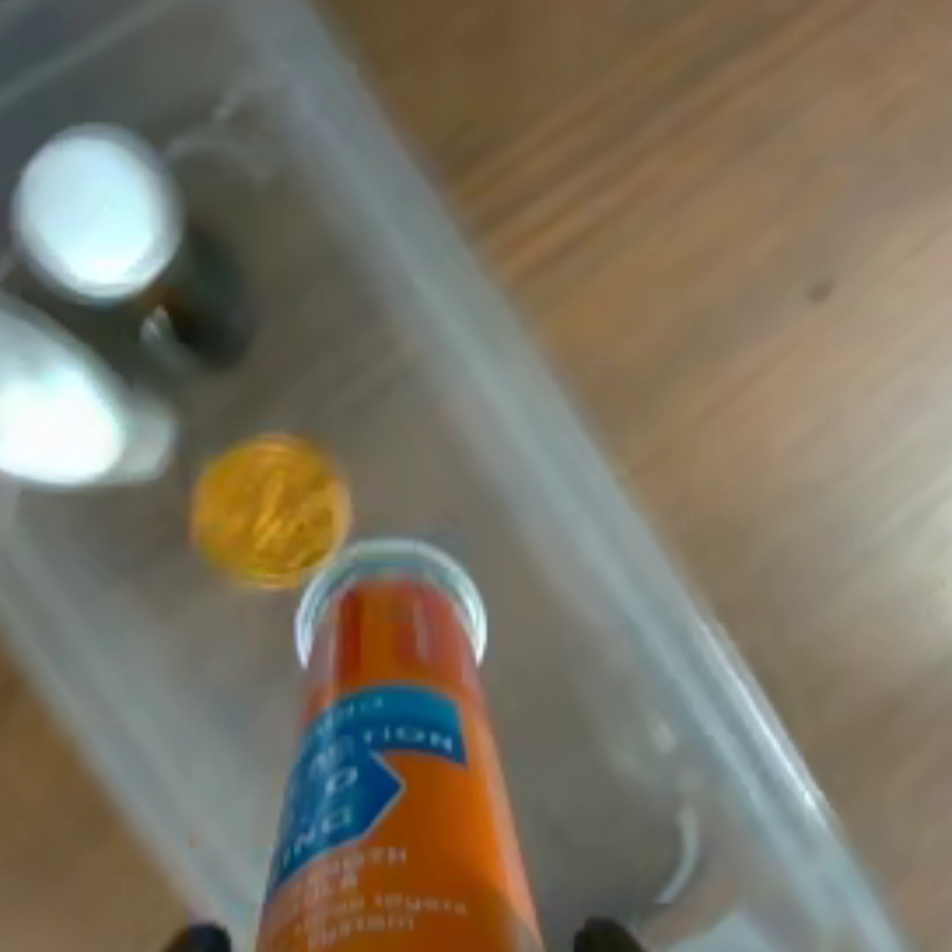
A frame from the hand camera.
The side of the image the gold-lidded jar must move toward to reach the white cap located at column 117, row 222 is the left.
Carrying the orange tube to the white cap located at column 117, row 222 means a horizontal move to the left in the frame.
Compared with the orange tube, the white cap located at column 117, row 222 is, in distance from the camera, farther.
Sliding the orange tube over to the white cap located at column 117, row 222 would move it in the image in this vertical direction: up.
